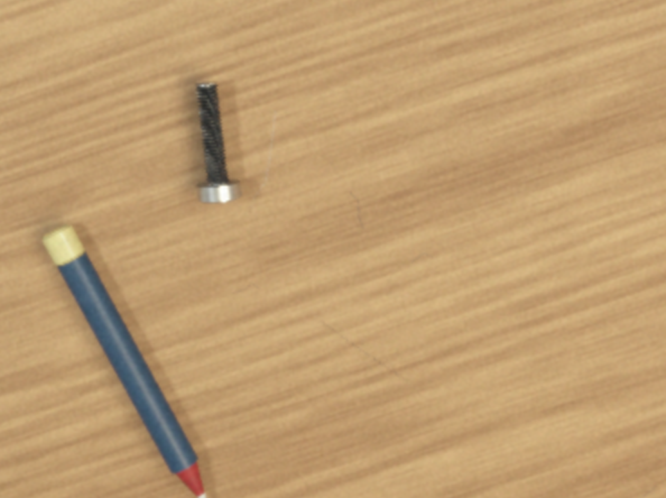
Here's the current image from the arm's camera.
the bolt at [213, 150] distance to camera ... 42.5 centimetres
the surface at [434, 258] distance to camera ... 44.5 centimetres
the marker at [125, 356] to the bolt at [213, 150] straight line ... 8.0 centimetres
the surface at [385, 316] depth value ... 45.0 centimetres
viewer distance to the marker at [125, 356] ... 44.3 centimetres
